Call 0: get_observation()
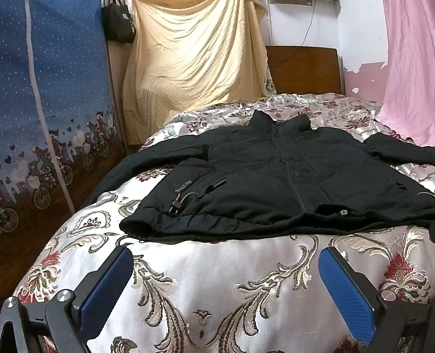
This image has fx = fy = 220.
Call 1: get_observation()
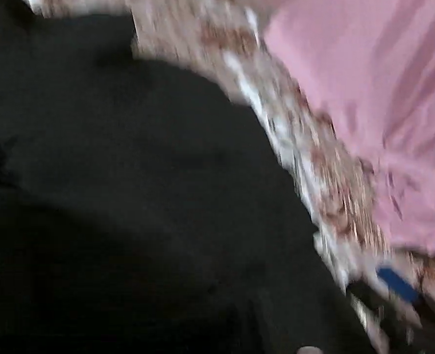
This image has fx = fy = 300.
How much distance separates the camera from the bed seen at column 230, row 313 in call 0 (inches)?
About 6.0 inches from the camera.
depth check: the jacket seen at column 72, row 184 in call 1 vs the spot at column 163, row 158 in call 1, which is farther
That would be the spot at column 163, row 158 in call 1.
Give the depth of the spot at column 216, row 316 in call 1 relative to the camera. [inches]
I'd estimate 7.6 inches.
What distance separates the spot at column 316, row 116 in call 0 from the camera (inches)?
40.9 inches or so.
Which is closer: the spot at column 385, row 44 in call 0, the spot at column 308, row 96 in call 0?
The spot at column 385, row 44 in call 0 is closer to the camera.
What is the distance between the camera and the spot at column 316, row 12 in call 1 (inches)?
Close to 29.6 inches.
